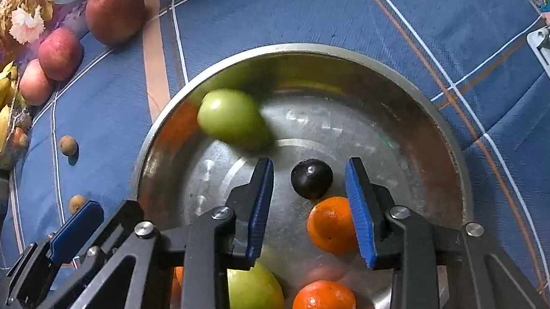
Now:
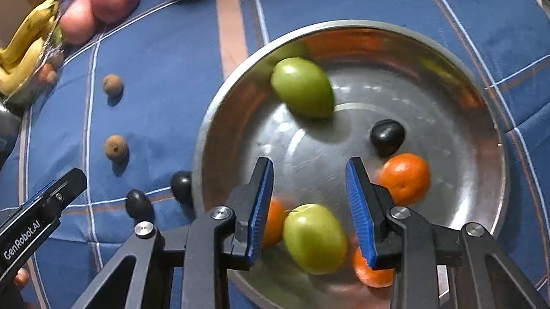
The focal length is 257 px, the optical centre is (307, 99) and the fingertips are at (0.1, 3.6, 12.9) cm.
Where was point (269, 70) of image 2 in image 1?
[193, 110]
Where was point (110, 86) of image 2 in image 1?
[66, 148]
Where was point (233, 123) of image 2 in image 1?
[164, 169]
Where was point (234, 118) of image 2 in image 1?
[165, 163]
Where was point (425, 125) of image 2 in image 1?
[365, 154]
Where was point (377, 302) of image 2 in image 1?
out of view
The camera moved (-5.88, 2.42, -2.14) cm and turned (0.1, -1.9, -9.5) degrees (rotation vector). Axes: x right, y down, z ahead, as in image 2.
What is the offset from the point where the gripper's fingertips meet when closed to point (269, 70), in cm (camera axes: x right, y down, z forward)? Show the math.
In image 1: (193, 110)
Lens distortion: too large to triangulate
Depth by eye ≈ 20.5 cm
Right of the camera = (x - centre x) * depth / focal length = (269 - 307) * 20.5 / 257 = -3.0 cm
Down from the camera = (y - centre y) * depth / focal length = (70 - 99) * 20.5 / 257 = -2.3 cm
Offset = (right, down, depth) - fingertips = (-3.0, -2.3, 20.5) - (0.1, 3.6, 12.9) = (-3.1, -5.9, 7.6) cm
Between the fingers? no
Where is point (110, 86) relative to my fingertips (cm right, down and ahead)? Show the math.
In image 1: (66, 148)
Lens distortion: too large to triangulate
Depth by eye ≈ 22.2 cm
Right of the camera ≈ -21.7 cm
Down from the camera ≈ -1.5 cm
Offset = (right, down, depth) - fingertips = (-21.7, -1.5, 22.2) - (0.1, 3.6, 12.9) = (-21.8, -5.1, 9.3) cm
Between the fingers? no
